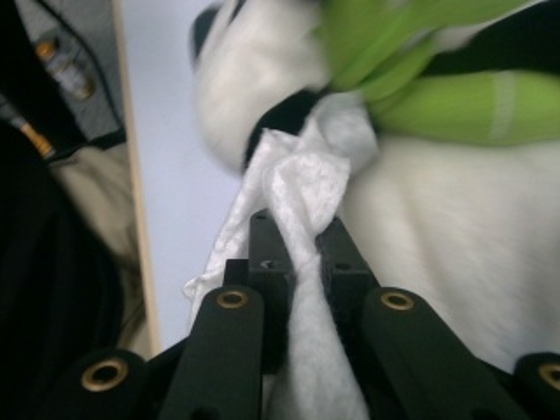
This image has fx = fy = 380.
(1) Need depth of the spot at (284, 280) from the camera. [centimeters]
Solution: 7.6 cm.
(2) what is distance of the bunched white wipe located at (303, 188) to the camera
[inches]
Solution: 3.6 in.
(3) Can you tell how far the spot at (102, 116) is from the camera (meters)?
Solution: 1.141 m.
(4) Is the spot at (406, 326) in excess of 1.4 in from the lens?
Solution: Yes.
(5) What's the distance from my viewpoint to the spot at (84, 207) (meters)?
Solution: 0.345 m.
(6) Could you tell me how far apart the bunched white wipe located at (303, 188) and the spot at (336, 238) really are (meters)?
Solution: 0.014 m.
